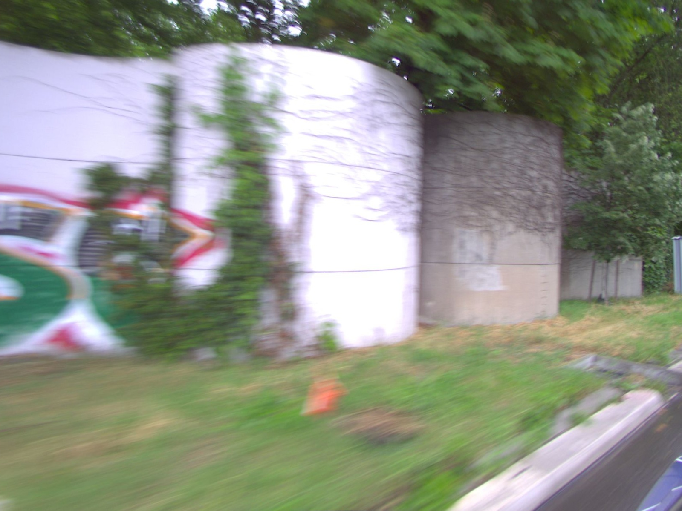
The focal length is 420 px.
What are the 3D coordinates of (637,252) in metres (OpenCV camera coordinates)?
(9.02, -0.09, 12.67)

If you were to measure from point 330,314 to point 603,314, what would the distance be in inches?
288

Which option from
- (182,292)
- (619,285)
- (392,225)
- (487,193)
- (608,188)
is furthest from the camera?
(619,285)

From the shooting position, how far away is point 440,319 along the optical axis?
8701mm

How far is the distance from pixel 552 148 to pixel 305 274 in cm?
1154

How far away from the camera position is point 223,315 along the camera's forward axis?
5802mm

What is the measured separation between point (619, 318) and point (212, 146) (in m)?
8.98

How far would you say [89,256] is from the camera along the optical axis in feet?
21.0

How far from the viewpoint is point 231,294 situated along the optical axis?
567 centimetres

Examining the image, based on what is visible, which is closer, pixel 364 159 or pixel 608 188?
pixel 364 159

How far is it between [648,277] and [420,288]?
32.9ft

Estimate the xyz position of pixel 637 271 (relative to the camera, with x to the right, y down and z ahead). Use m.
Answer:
(9.71, 0.52, 13.65)

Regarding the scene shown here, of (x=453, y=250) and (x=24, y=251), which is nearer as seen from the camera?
(x=24, y=251)

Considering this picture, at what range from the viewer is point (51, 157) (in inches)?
246

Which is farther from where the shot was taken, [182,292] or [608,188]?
[608,188]

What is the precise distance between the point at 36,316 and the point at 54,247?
3.22 feet

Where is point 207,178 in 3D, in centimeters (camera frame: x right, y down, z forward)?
(-187, -105, 598)

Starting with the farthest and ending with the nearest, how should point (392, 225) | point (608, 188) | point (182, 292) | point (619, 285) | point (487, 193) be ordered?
point (619, 285) > point (608, 188) > point (487, 193) > point (392, 225) > point (182, 292)

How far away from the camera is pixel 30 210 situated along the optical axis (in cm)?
616

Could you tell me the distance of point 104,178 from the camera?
6.23 m

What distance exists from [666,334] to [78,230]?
9.63 m

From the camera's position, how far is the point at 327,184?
608 centimetres

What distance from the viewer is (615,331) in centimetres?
729
